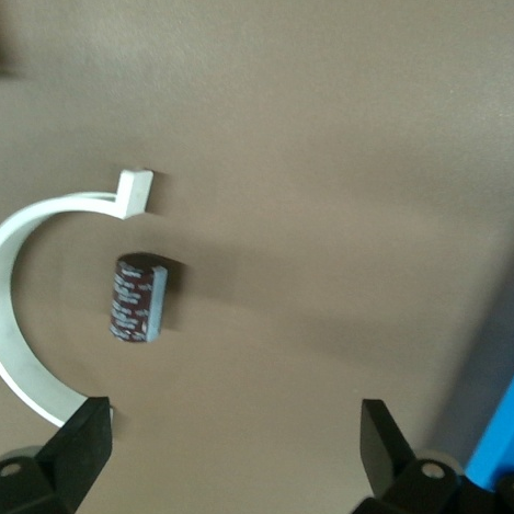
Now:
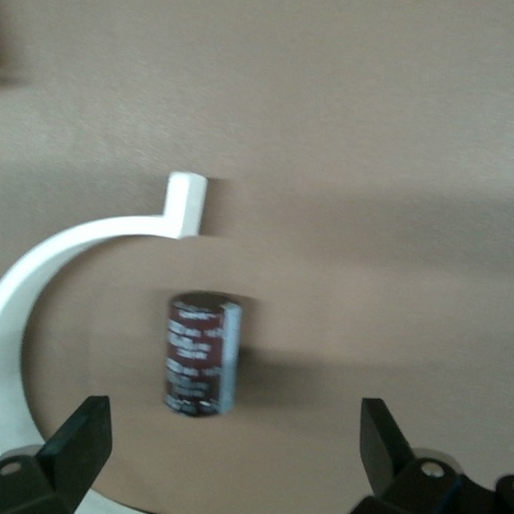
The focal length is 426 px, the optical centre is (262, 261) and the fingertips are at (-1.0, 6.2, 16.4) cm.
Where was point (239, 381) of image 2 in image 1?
[163, 319]
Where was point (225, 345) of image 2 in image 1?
[152, 296]
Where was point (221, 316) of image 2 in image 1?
[151, 276]
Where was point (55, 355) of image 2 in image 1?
[35, 285]
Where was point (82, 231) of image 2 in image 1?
[53, 205]
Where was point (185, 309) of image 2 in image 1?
[125, 268]
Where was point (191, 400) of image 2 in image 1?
[126, 330]
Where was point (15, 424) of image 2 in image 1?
[6, 329]
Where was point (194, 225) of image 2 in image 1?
[140, 205]
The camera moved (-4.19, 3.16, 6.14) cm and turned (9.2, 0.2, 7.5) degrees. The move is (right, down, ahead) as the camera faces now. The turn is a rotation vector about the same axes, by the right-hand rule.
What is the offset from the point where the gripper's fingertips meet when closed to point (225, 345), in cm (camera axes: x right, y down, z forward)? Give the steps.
Same point in image 1: (152, 296)
Lens distortion: small
Corrected for the turn = (152, 296) rotated by (-9.2, -0.2, -7.5) degrees = (157, 381)
Parallax in x = 157 - 225 = -68 px
Pixels from centre = 157 - 262 = -105 px
Depth = (focal length * move right - pixels from centre * move ahead) / parallax = (426 * (-4.19) - (-105) * 6.14) / (-68) = (-1784.94 - (-644.7)) / (-68) = -1140.24 / (-68) = 16.8 cm
Right of the camera = (x - centre x) * depth / focal length = (225 - 262) * 16.8 / 426 = -1.5 cm
Down from the camera = (y - centre y) * depth / focal length = (345 - 261) * 16.8 / 426 = 3.3 cm
From the fingertips = (right, down, depth) - fingertips = (-1.5, 3.3, 16.8) - (-1.0, 6.2, 16.4) = (-0.5, -2.9, 0.4) cm
Between the fingers? no
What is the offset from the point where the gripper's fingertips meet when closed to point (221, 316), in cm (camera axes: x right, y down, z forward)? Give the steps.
Same point in image 1: (151, 276)
Lens distortion: small
Corrected for the turn = (151, 276) rotated by (-9.2, -0.2, -7.5) degrees = (155, 360)
Parallax in x = 155 - 221 = -66 px
Pixels from centre = 155 - 262 = -107 px
Depth = (focal length * move right - pixels from centre * move ahead) / parallax = (426 * (-4.19) - (-107) * 6.14) / (-66) = (-1784.94 - (-656.98)) / (-66) = -1127.96 / (-66) = 17.1 cm
Right of the camera = (x - centre x) * depth / focal length = (221 - 262) * 17.1 / 426 = -1.6 cm
Down from the camera = (y - centre y) * depth / focal length = (316 - 261) * 17.1 / 426 = 2.2 cm
From the fingertips = (right, down, depth) - fingertips = (-1.6, 2.2, 17.1) - (-1.0, 6.2, 16.4) = (-0.6, -4.0, 0.7) cm
Between the fingers? no
